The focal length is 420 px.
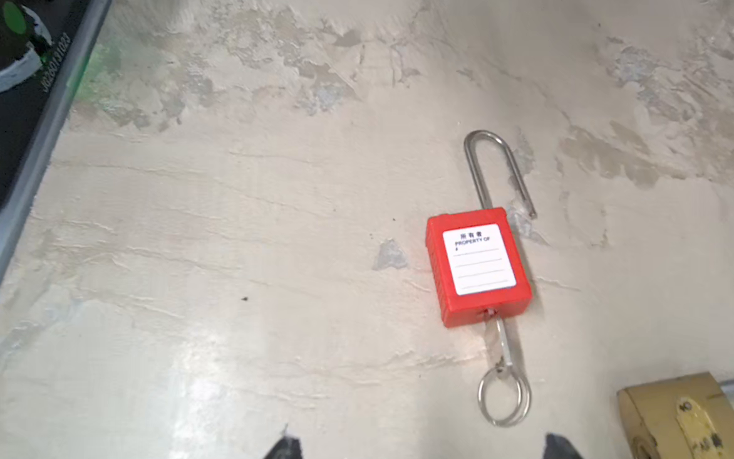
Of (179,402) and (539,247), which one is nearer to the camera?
(179,402)

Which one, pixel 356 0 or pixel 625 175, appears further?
pixel 356 0

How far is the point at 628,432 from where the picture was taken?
0.163 metres

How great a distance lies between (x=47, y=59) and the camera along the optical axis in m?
0.273

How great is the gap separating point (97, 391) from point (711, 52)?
406mm

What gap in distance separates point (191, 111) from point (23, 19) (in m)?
0.099

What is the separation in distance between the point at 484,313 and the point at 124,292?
163 millimetres

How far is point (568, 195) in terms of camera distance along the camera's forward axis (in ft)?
0.726

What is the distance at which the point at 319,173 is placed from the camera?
0.236 meters

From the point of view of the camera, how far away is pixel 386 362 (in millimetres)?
186

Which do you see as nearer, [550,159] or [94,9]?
[550,159]

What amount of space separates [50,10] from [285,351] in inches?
10.23

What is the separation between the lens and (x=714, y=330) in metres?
0.182

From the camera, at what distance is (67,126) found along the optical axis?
258mm

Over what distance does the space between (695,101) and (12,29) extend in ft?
1.321

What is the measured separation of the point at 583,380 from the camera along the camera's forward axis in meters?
0.176

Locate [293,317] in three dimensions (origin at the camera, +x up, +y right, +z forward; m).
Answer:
(-0.037, -0.032, 0.198)

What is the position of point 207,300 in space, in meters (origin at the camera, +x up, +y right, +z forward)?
(-0.030, -0.071, 0.205)

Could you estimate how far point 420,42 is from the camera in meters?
0.284

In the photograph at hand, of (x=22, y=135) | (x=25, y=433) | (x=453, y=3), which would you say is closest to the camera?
(x=25, y=433)

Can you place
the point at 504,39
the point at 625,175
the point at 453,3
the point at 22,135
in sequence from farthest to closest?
1. the point at 453,3
2. the point at 504,39
3. the point at 22,135
4. the point at 625,175

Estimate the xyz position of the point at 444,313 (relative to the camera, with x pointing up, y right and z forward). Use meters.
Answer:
(-0.035, 0.035, 0.184)

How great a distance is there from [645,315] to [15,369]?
277 millimetres
